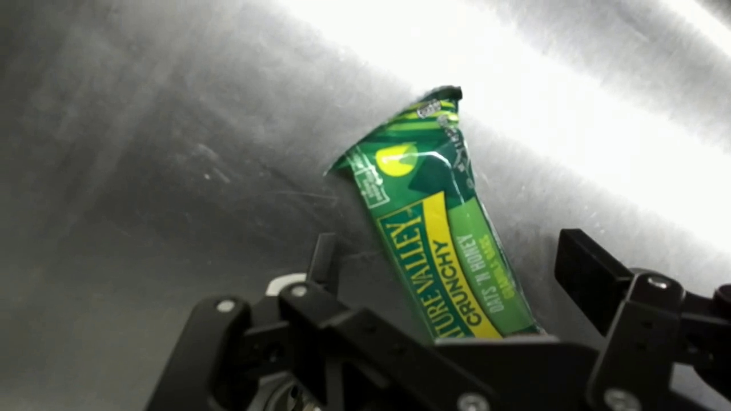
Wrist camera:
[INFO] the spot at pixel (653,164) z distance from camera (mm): 170
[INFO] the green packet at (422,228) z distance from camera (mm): 147
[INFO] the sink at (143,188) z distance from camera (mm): 159
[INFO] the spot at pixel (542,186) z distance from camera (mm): 170
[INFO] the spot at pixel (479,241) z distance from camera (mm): 146
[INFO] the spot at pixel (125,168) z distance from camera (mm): 158
